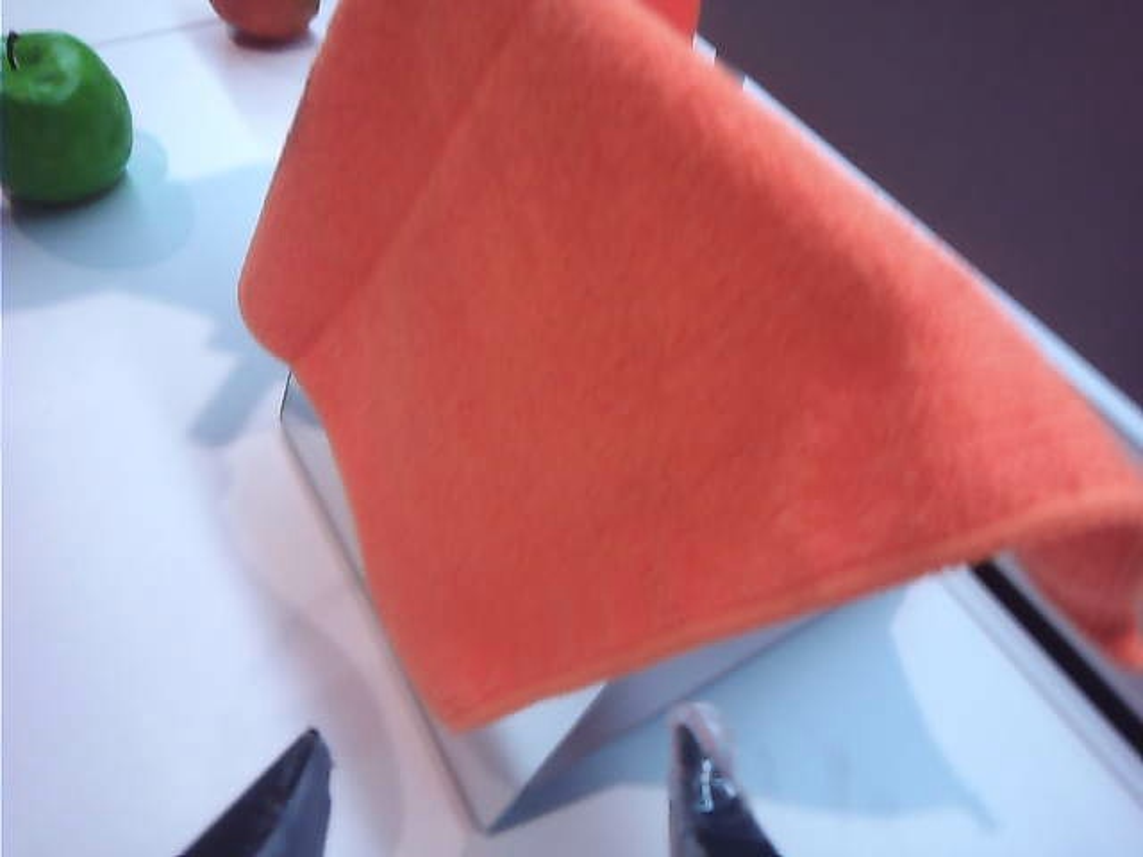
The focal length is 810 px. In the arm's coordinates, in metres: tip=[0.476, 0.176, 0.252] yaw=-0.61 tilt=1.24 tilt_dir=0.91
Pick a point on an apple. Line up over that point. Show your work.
Apple: at (63, 116)
Where the gripper would land: below the image
Offset right in the image ≈ -0.227 m
Offset up in the image ≈ 0.323 m
Image right, in the arm's axes = (cos(yaw), sin(yaw)) = (cos(-0.61), sin(-0.61)) = (0.820, -0.573)
Image up, in the arm's axes = (-sin(yaw), cos(yaw)) = (0.573, 0.820)
Move = offset right × image right + offset up × image up = -0.227 × (0.820, -0.573) + 0.323 × (0.573, 0.820) = (-0.001, 0.395) m
New position = tip + move = (0.476, 0.176) + (-0.001, 0.395) = (0.475, 0.571) m
Distance to move = √((-0.001)² + 0.395²) = 0.395 m
Lined up before moving (within 0.02 m)? 0.395 ≥ 0.02, so no
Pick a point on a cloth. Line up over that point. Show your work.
Cloth: at (643, 357)
Where the gripper would land: below the image
Offset right in the image ≈ 0.025 m
Offset up in the image ≈ 0.095 m
Image right, in the arm's axes = (cos(yaw), sin(yaw)) = (cos(-0.61), sin(-0.61)) = (0.820, -0.573)
Image up, in the arm's axes = (-sin(yaw), cos(yaw)) = (0.573, 0.820)
Move = offset right × image right + offset up × image up = 0.025 × (0.820, -0.573) + 0.095 × (0.573, 0.820) = (0.075, 0.064) m
New position = tip + move = (0.476, 0.176) + (0.075, 0.064) = (0.551, 0.240) m
Distance to move = √(0.075² + 0.064²) = 0.099 m
Lined up before moving (within 0.02 m)? 0.099 ≥ 0.02, so no
